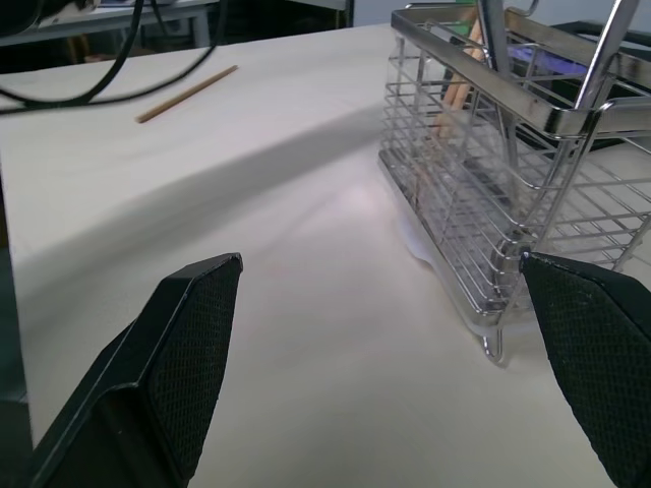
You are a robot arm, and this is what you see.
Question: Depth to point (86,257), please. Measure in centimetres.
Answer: 29.7 centimetres.

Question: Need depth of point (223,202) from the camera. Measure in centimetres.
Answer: 35.4 centimetres.

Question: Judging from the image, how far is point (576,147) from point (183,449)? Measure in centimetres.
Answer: 17.3 centimetres.

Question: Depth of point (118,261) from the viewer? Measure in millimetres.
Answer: 293 millimetres.

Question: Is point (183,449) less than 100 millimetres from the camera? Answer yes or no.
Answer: Yes.

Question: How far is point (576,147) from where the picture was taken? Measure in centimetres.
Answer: 15.9 centimetres.

